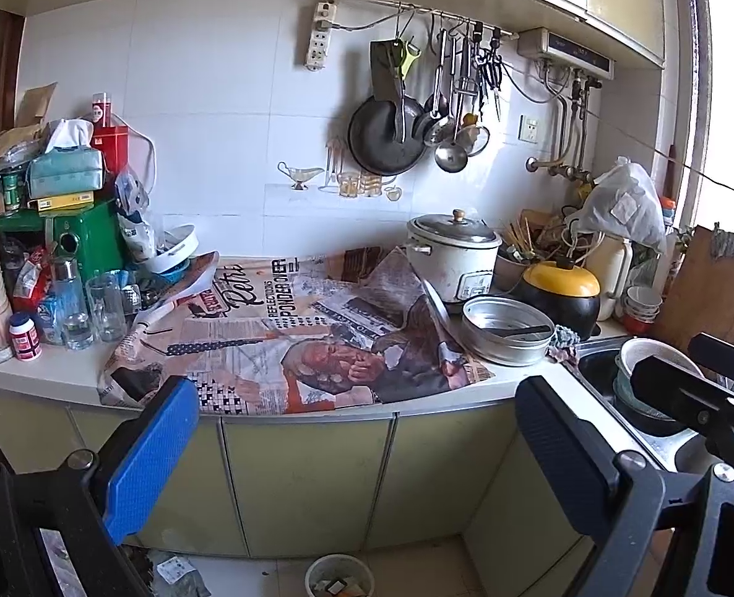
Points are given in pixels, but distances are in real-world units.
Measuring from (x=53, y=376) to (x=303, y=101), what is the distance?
0.890 m

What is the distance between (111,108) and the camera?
2.554ft

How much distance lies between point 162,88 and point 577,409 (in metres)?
1.247

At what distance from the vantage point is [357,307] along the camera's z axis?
3.126 ft

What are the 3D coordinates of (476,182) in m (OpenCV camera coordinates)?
(0.349, -0.362, 1.129)

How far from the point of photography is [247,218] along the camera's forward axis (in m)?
1.023

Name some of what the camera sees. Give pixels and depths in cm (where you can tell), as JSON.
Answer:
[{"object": "crumpled plastic wrapper", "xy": [180, 579]}, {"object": "small round bin", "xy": [339, 585], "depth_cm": 82.9}, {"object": "newspaper-print cloth", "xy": [294, 331], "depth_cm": 81.0}]

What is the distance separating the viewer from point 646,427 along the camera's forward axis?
0.608 meters

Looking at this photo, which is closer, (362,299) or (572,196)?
(362,299)

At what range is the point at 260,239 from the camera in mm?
1059

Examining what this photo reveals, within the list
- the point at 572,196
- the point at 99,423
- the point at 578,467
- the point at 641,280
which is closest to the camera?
the point at 578,467

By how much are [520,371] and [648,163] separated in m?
0.847

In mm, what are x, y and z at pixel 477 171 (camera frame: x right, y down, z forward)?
(349, -392, 1114)

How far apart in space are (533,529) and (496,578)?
0.269m

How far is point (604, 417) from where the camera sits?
0.621m

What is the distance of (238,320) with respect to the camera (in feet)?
2.702

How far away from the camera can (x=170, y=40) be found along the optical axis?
745 millimetres

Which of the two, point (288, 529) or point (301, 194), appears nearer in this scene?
point (288, 529)
